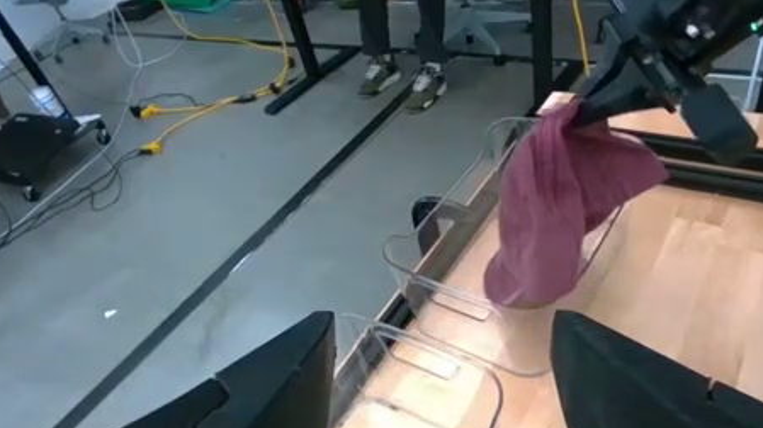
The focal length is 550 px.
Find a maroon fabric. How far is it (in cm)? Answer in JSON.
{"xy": [580, 168], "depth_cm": 45.1}
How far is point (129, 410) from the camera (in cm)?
170.9
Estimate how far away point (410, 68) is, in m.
3.142
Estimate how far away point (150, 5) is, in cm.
504.2
